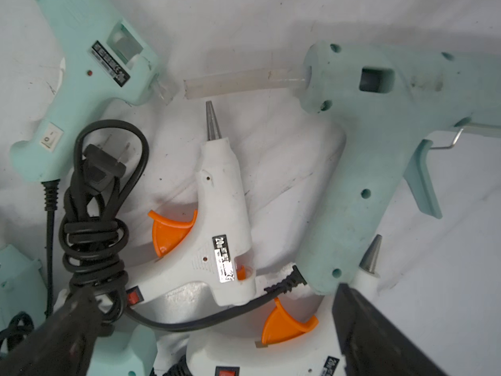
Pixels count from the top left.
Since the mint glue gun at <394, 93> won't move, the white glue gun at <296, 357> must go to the right in the image to meet it.
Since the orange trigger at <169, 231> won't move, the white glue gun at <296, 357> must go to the left in the image to meet it.
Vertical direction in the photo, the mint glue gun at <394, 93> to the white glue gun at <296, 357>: down.
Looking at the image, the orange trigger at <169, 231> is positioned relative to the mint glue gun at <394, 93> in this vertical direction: down.
